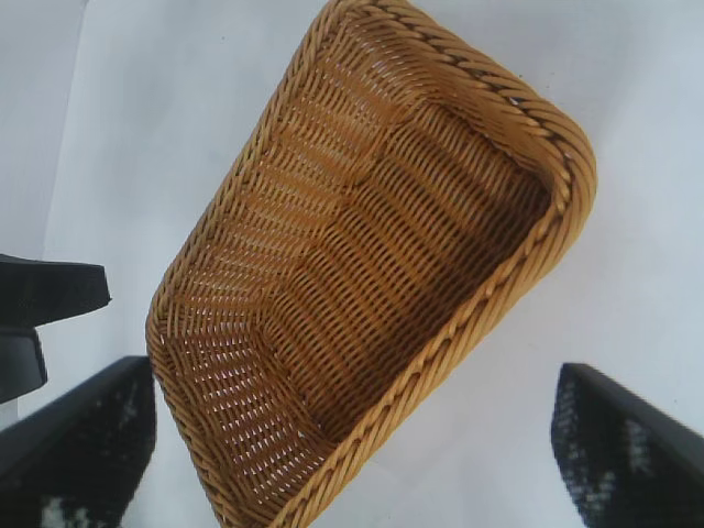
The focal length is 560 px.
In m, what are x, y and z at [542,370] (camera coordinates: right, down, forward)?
(0.099, 0.062, 0.299)

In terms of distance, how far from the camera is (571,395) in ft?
0.37

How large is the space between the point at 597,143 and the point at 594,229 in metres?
0.04

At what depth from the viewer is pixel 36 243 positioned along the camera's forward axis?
0.68 metres

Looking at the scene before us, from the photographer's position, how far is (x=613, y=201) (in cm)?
28.6

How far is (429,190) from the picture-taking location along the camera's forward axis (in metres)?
0.34

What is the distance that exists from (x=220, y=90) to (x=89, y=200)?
0.23 m

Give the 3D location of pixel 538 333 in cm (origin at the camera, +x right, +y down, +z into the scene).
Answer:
(9.8, 4.3, 30.2)

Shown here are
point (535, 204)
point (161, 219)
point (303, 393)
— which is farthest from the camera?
point (161, 219)

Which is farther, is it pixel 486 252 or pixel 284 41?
pixel 284 41

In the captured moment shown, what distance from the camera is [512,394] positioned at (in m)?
0.31

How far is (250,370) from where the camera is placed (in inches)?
15.53

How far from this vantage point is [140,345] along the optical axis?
0.53 m

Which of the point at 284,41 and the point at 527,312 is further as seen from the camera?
the point at 284,41

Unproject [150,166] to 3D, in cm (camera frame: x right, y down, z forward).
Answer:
(-19.6, -8.3, 54.3)

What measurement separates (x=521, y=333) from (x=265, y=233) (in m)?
0.17

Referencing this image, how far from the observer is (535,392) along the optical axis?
30.1 centimetres

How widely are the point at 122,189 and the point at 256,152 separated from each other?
11.59 inches

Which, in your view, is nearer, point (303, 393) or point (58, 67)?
point (303, 393)

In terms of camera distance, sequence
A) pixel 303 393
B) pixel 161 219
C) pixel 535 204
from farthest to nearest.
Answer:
pixel 161 219
pixel 303 393
pixel 535 204

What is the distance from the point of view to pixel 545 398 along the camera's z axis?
29.7 cm

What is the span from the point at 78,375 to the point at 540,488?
486mm
